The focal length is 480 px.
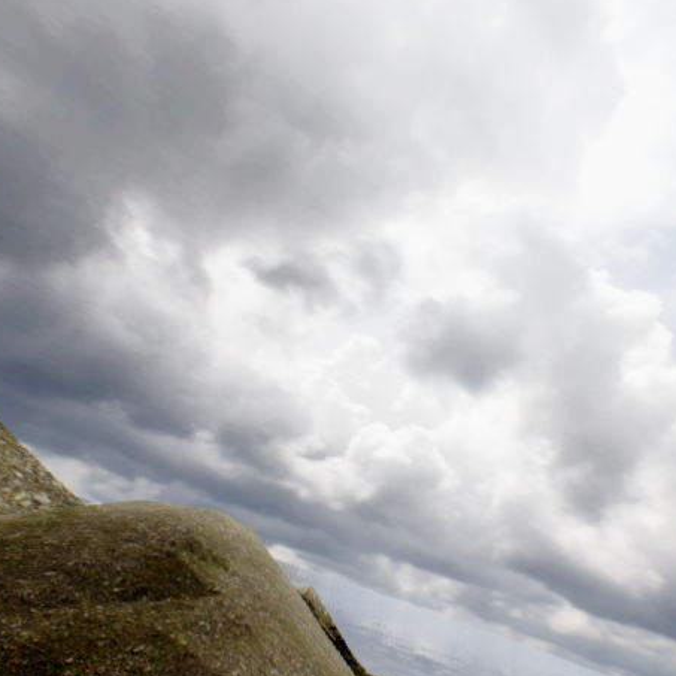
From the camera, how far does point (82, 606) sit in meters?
6.43

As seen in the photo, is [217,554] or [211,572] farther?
[217,554]

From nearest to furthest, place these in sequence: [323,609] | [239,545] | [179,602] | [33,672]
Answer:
1. [33,672]
2. [179,602]
3. [239,545]
4. [323,609]

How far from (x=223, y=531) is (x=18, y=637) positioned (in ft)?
13.2

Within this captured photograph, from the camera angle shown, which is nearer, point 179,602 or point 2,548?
point 179,602

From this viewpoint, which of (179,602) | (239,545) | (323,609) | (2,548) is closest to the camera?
(179,602)

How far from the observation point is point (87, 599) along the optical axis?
6592 mm

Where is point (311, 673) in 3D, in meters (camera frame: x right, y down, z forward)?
(-0.39, 5.10, 7.10)

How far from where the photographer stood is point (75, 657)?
5.60 meters

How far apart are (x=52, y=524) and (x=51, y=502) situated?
29.6 metres

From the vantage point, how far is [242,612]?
7229 millimetres

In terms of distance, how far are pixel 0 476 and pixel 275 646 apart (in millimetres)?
33661

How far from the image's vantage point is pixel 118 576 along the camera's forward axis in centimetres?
711

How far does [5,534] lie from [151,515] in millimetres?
2198

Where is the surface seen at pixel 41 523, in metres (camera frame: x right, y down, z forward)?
(-5.11, 3.25, 8.45)

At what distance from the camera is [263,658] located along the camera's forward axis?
658cm

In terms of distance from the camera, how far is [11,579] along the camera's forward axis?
6.73 meters

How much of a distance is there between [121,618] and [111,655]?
25.0 inches

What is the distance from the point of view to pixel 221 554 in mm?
8431

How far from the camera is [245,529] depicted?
448 inches

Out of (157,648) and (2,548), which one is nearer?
(157,648)

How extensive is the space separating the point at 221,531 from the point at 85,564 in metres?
2.69

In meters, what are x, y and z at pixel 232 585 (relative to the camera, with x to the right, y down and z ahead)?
(-1.69, 4.05, 7.71)
